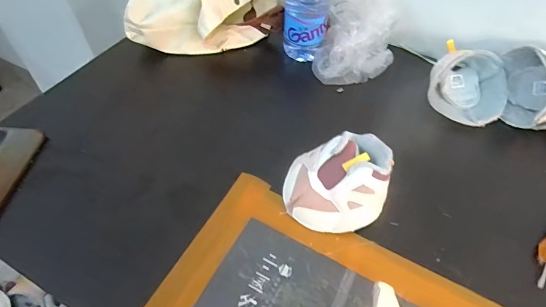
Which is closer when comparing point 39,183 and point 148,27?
point 39,183

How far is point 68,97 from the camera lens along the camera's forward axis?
0.55m

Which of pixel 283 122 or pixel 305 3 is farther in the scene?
pixel 283 122

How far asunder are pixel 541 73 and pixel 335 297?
1.489 ft

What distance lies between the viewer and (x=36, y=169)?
1.521 ft

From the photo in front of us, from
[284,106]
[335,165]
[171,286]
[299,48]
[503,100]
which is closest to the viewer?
[171,286]

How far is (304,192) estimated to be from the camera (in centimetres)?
41.1

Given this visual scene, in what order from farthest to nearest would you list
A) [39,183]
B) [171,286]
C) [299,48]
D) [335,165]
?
[299,48], [39,183], [335,165], [171,286]

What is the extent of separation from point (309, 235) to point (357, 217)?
0.06 m

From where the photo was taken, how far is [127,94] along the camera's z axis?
59.4 centimetres

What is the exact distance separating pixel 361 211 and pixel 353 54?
11.39 inches

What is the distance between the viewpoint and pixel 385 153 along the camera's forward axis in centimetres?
40.7

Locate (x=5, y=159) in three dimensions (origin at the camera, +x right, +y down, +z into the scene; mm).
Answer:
(-338, 6, 460)

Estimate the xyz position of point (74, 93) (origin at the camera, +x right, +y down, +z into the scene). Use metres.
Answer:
(-0.310, -0.095, 0.559)

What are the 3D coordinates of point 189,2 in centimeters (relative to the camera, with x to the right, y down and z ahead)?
(-14.0, -25.3, 58.5)

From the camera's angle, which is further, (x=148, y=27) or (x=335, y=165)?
(x=148, y=27)

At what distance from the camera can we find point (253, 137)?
2.322 feet

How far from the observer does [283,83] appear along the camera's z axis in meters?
0.70

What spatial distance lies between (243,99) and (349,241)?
0.38 metres

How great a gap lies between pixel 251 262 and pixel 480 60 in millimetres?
470

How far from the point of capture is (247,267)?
15.13 inches

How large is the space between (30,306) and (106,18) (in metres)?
0.80

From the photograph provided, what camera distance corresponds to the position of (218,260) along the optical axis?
0.39 meters
